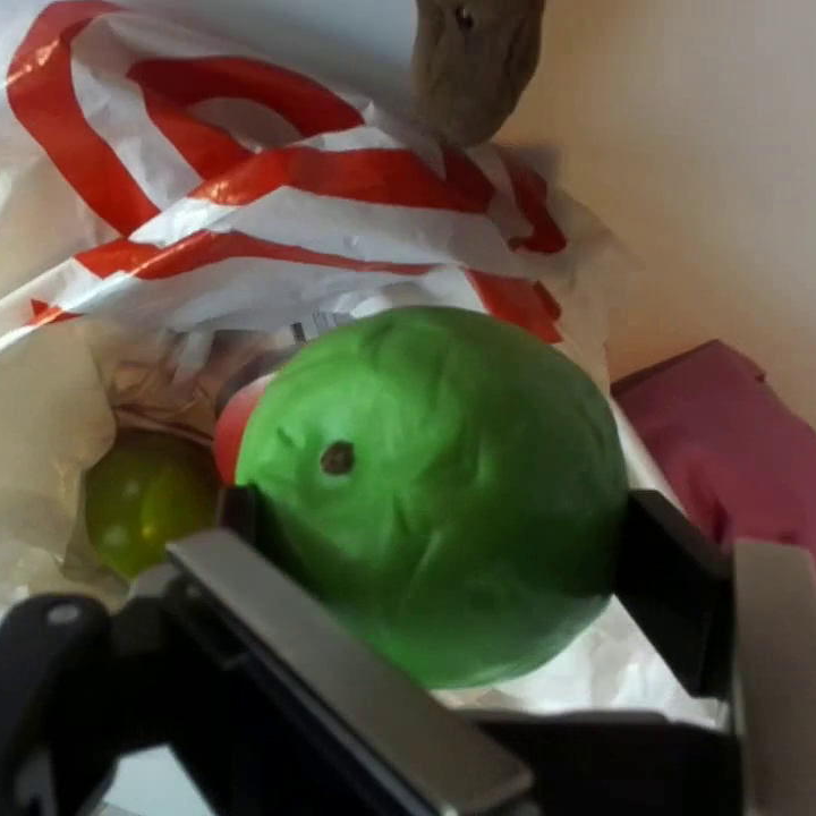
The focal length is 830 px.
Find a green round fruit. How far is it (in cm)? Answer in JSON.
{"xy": [432, 462], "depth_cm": 13.3}
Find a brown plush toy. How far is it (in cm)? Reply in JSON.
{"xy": [477, 41], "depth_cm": 25.8}
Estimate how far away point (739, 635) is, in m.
0.107
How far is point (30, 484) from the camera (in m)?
0.343
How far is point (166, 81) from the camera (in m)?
0.273
